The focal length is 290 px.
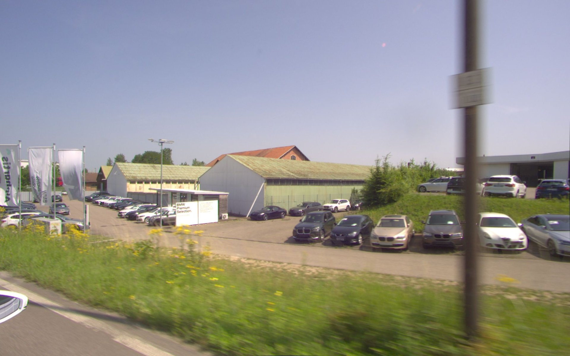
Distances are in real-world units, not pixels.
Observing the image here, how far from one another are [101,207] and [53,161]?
31.6 m

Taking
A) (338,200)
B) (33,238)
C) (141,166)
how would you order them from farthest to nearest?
(141,166), (338,200), (33,238)

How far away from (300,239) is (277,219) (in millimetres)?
10382

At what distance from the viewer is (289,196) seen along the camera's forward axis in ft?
120

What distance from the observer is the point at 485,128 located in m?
2.08

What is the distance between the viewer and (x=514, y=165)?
2152 inches

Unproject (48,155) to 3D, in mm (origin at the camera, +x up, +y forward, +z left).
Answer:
(1689, 18562, 15101)

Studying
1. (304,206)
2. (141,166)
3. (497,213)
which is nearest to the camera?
(497,213)

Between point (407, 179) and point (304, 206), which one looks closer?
point (407, 179)

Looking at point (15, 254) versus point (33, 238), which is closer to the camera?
point (15, 254)

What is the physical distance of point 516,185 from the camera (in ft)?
63.5

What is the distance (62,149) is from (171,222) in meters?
11.3

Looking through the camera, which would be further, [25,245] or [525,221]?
[525,221]

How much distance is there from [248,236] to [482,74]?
18.9 m

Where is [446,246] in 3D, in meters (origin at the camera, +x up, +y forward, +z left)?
(-3.11, 14.88, -8.24)

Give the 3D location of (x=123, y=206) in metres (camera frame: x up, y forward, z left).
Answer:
(-3.18, 42.40, 23.56)

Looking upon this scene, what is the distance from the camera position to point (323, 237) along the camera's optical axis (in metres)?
18.0

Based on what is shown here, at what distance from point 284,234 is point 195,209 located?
33.3 feet

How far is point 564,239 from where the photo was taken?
11.9m

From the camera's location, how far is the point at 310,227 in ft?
57.2

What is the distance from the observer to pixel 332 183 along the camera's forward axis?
138 feet

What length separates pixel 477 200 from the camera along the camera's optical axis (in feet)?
6.82

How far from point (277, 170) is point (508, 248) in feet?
91.0
